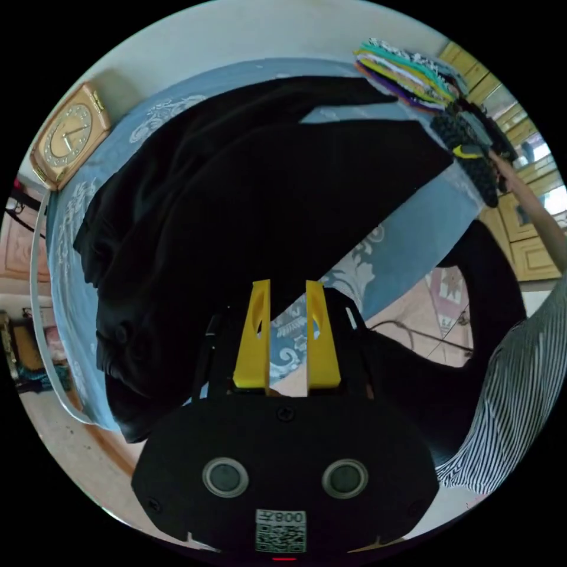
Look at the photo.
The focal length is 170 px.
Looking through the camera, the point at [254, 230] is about 19.7 cm away.
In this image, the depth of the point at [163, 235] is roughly 17.8 cm.
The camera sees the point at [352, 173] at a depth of 22.9 cm.
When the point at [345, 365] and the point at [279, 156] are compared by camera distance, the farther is the point at [279, 156].
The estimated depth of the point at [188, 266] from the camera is 18.1 cm.
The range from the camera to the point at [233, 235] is 19.1 cm.
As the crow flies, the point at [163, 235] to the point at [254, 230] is 12.4 cm.
